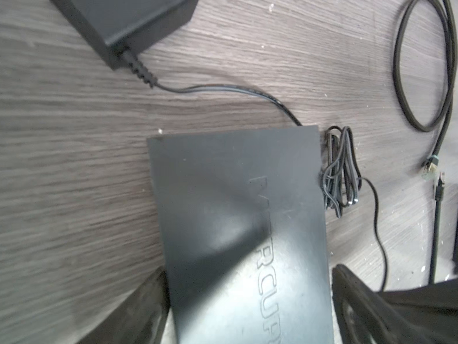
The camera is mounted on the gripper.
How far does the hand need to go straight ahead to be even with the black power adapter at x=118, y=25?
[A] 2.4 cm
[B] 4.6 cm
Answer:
[A] 2.4 cm
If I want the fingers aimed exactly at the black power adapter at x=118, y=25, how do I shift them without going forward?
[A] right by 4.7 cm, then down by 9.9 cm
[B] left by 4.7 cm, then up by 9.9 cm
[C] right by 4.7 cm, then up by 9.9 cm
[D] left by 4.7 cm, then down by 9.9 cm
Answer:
[B] left by 4.7 cm, then up by 9.9 cm
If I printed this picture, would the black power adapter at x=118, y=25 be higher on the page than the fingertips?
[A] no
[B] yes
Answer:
[B] yes
